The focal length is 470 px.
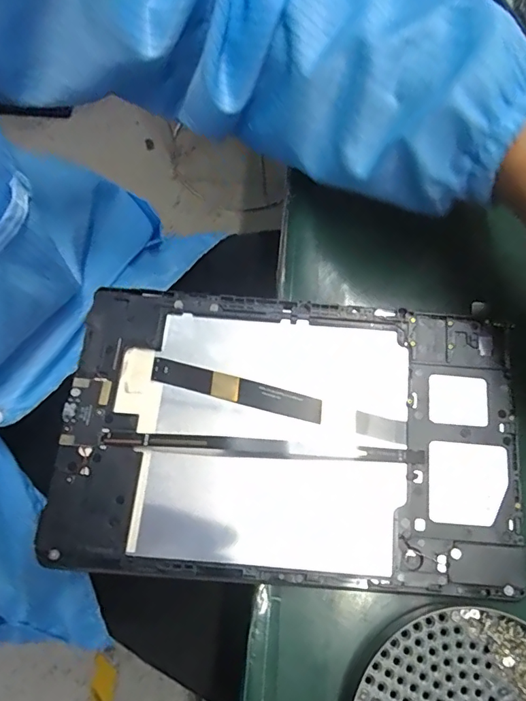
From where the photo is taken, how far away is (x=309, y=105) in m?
0.276

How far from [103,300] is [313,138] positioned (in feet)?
0.498

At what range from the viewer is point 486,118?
0.218 metres

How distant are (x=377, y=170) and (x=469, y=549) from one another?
0.665 feet

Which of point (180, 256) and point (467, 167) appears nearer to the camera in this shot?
point (467, 167)

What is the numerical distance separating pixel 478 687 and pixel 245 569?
0.123m

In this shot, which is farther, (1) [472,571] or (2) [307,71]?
(2) [307,71]

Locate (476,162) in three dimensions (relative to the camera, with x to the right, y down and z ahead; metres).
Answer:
(0.103, -0.089, 0.229)

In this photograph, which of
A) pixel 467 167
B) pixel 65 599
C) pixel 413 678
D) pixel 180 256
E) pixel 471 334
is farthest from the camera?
pixel 180 256

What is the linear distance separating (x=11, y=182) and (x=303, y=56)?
16.7cm

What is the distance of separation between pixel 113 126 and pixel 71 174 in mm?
1144

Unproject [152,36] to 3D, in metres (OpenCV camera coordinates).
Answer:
(-0.056, -0.161, 0.271)

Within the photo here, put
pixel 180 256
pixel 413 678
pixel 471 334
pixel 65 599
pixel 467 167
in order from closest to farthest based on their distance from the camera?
1. pixel 413 678
2. pixel 467 167
3. pixel 471 334
4. pixel 65 599
5. pixel 180 256

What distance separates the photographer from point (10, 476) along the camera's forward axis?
1.102ft

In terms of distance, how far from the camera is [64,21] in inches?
10.03

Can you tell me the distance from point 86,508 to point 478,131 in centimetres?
25.9

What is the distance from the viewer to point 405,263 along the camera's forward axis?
0.317 metres

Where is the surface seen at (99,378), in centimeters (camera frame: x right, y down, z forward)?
(-8.8, 1.7, 26.8)

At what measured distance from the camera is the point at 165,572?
229 millimetres

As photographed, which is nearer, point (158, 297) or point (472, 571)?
point (472, 571)

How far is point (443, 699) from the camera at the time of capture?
201 millimetres

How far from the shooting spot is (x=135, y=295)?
286mm

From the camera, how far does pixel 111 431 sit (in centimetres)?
25.5
